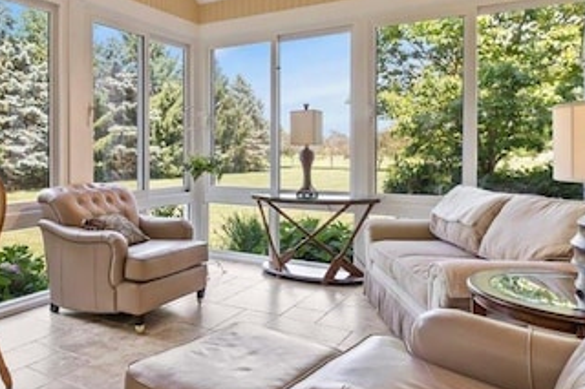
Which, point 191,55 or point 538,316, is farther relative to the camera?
point 191,55

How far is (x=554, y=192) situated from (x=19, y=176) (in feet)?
13.4

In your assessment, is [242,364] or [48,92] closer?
[242,364]

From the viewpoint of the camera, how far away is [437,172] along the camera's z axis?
15.6 feet

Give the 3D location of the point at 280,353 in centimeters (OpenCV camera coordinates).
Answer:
(-6, 56, 190)

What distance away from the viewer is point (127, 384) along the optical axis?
5.52 ft

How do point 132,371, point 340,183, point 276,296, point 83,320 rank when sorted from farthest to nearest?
point 340,183 → point 276,296 → point 83,320 → point 132,371

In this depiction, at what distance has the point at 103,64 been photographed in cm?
433

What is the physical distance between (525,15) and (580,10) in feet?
1.14

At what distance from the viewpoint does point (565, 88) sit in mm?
4457

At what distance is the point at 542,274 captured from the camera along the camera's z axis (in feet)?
8.48

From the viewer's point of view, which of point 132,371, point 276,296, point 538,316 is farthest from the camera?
point 276,296

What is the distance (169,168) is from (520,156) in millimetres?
3113

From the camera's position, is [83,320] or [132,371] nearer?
[132,371]

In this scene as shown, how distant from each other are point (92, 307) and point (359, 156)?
2751 millimetres

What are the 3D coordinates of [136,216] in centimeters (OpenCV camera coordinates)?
(-128, 18, 404)

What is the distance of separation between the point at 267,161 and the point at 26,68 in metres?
2.63

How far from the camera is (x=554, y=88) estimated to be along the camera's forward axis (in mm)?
4469

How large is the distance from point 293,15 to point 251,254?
2.49 m

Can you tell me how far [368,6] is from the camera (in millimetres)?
4795

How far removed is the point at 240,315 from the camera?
377 cm

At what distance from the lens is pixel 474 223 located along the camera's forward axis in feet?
12.0

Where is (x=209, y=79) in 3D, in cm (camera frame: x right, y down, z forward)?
(-94, -128, 555)
